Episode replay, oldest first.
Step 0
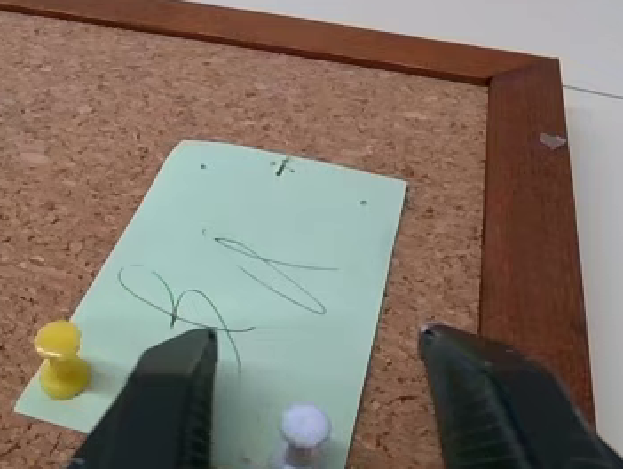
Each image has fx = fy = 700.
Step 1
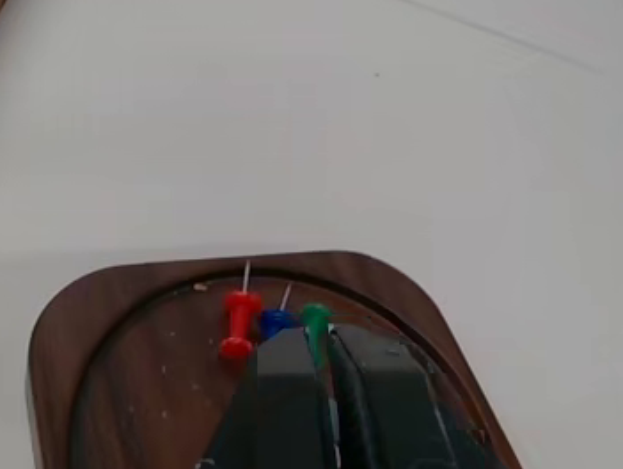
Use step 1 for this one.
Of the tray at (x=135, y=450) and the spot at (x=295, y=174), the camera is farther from the spot at (x=295, y=174).
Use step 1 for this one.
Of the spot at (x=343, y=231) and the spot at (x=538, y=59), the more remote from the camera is the spot at (x=538, y=59).
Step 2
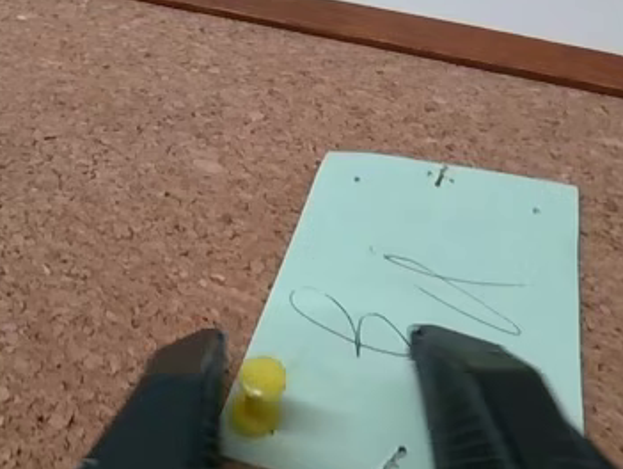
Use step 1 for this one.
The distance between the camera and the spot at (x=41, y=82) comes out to 18.1 cm.
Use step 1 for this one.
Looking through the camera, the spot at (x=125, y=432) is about 12.0 cm away.
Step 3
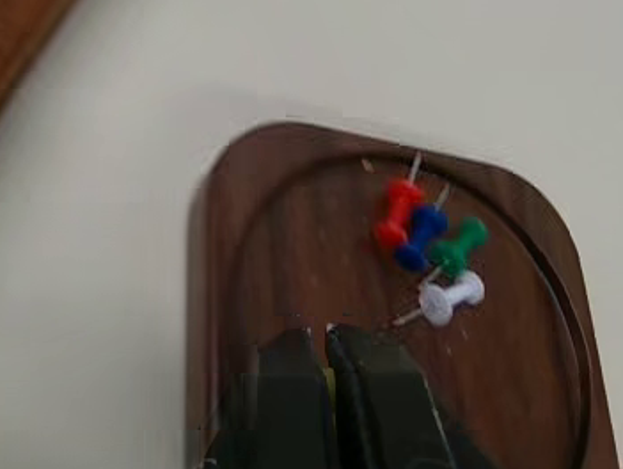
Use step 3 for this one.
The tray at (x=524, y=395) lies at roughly 15.8 cm from the camera.
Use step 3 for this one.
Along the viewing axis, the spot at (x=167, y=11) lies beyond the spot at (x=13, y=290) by 4.1 cm.
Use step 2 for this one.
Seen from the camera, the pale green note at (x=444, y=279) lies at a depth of 12.5 cm.
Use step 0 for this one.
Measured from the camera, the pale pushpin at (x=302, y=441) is 9.0 cm away.
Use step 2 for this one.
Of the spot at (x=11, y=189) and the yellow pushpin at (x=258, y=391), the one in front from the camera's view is the yellow pushpin at (x=258, y=391).
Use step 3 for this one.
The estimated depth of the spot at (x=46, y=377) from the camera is 11.6 cm.
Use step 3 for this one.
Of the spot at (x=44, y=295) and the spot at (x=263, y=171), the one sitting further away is the spot at (x=263, y=171).
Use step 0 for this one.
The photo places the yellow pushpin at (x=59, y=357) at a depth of 9.5 cm.
